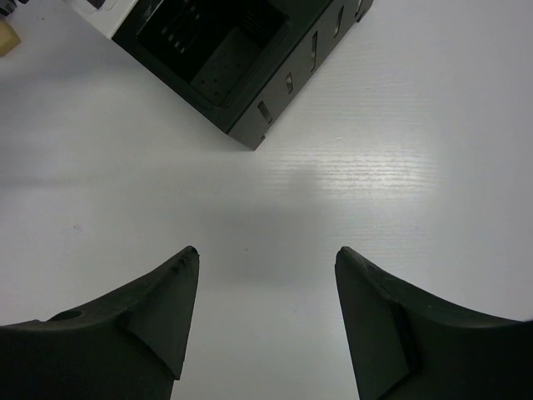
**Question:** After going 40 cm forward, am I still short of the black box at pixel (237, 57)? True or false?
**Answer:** false

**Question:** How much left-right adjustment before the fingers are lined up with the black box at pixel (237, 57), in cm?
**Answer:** Something like 2.8 cm left.

